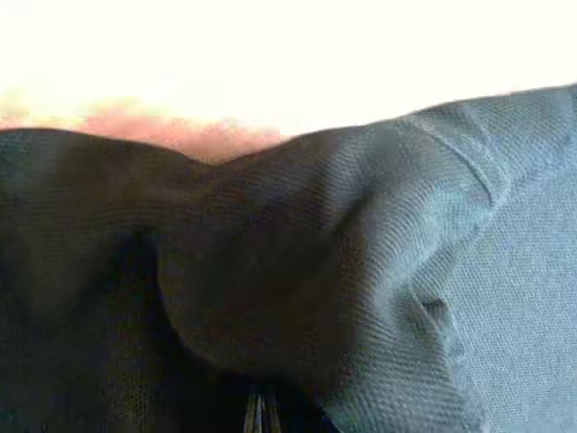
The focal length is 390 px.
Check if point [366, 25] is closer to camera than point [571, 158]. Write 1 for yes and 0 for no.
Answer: 1
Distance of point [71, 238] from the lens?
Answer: Around 9.1 cm.
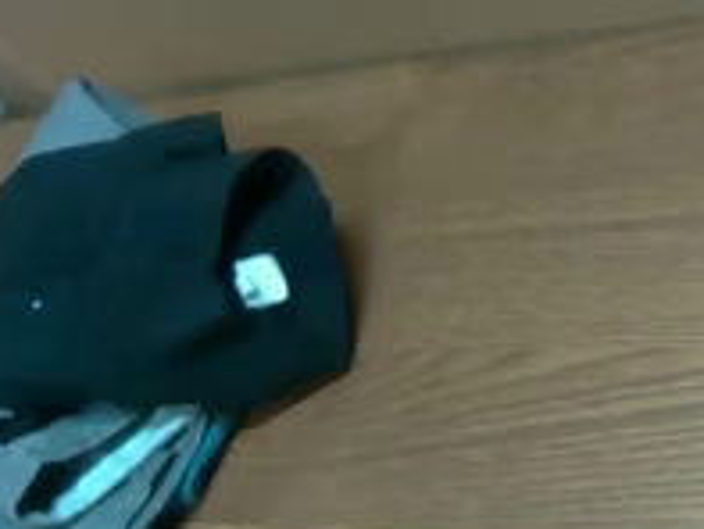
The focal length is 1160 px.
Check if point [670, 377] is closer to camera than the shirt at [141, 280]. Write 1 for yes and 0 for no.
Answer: 1
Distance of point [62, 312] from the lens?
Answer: Around 75.7 cm.
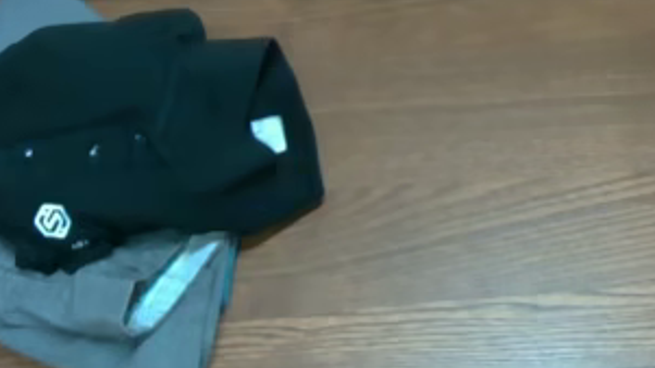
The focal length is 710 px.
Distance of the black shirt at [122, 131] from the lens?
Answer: Around 56.0 cm.
